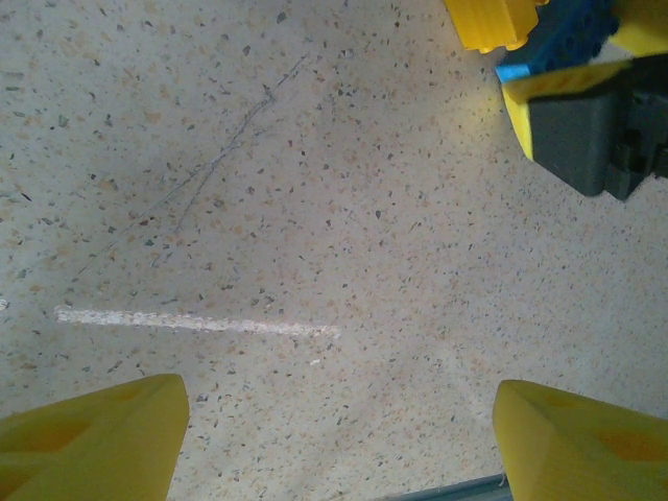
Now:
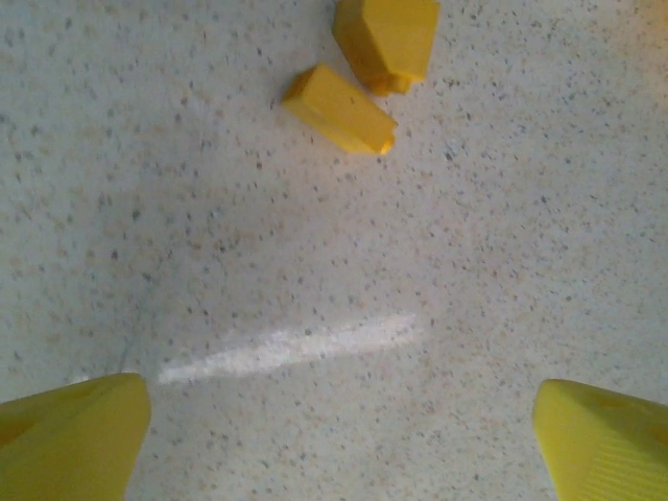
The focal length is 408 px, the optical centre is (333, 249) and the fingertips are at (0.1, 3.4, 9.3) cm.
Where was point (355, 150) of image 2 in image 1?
[469, 48]
